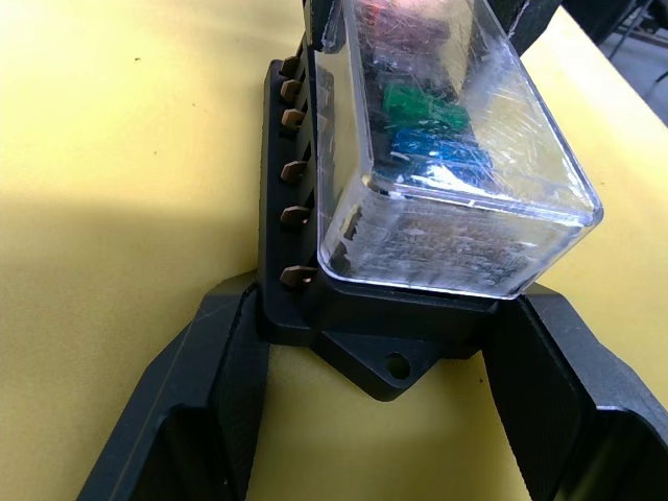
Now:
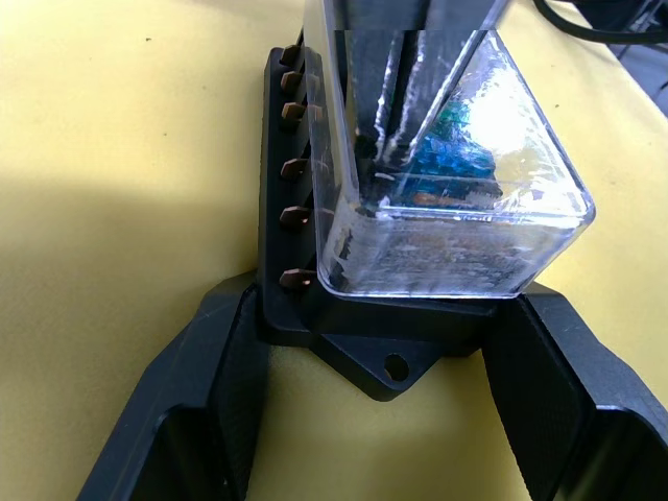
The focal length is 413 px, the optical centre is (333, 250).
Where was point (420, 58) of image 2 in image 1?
moved
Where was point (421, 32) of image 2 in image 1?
moved
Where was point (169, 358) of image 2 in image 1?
on the gripper
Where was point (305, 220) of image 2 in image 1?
on the gripper
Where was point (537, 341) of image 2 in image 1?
on the gripper
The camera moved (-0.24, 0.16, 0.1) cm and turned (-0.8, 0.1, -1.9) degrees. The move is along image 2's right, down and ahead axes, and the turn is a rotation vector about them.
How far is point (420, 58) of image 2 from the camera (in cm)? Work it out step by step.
Same point in image 1: it moved, so can't triangulate
Depth: about 5.8 cm
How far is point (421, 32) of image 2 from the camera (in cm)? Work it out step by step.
Same point in image 1: it moved, so can't triangulate
Depth: about 5.7 cm
